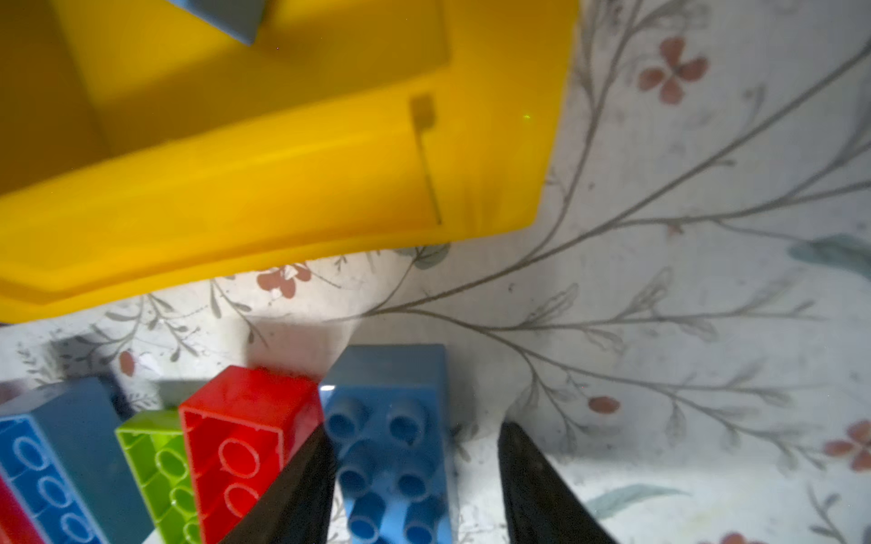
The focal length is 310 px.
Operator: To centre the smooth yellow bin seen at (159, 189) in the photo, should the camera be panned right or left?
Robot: left
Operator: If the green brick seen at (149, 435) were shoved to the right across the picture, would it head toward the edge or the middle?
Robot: the middle
